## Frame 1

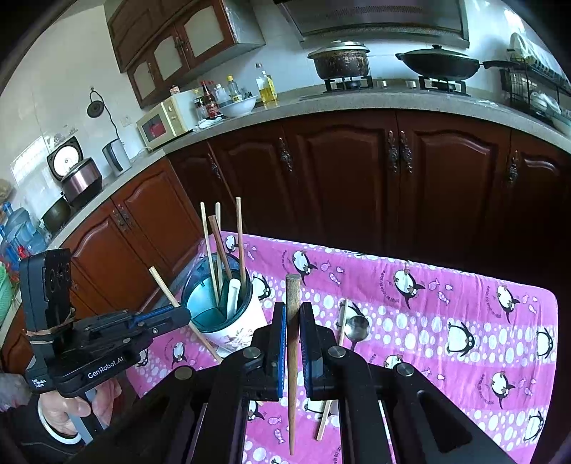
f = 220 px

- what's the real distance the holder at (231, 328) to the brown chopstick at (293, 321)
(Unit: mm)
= 188
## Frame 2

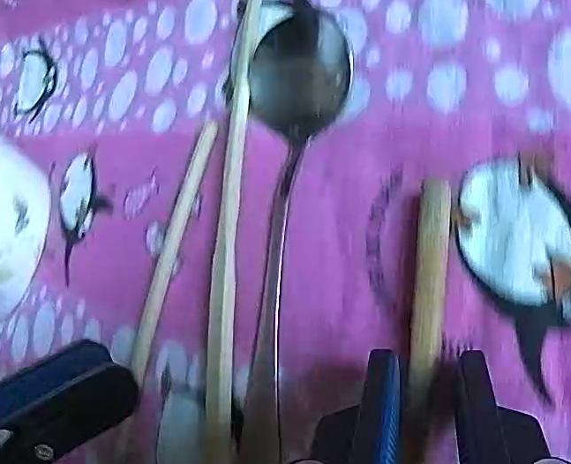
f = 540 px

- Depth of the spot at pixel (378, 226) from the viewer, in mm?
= 148
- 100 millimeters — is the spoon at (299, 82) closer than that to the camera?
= No
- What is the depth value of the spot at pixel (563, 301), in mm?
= 115
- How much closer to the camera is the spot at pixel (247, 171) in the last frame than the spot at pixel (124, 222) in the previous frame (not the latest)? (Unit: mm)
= 741
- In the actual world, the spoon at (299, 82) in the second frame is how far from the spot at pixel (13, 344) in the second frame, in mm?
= 186
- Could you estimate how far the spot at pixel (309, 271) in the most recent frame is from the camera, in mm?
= 156
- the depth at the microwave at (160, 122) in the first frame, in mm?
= 1104
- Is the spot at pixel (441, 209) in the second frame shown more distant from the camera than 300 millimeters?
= No
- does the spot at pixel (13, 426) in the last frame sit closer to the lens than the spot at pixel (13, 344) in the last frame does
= Yes
